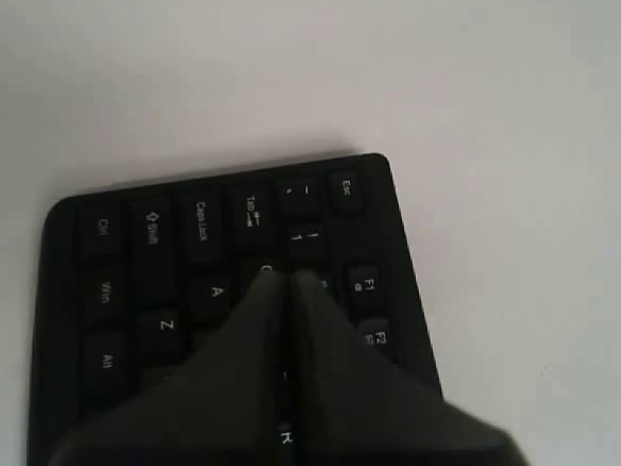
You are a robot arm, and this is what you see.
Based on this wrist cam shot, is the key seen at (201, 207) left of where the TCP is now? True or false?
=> true
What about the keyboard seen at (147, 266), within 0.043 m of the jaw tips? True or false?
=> false
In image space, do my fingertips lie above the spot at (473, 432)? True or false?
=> true
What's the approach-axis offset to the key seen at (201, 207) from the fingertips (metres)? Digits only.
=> 0.086
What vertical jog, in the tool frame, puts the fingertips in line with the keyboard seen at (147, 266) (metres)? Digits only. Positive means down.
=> 0.021
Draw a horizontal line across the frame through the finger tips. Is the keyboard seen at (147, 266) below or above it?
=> above
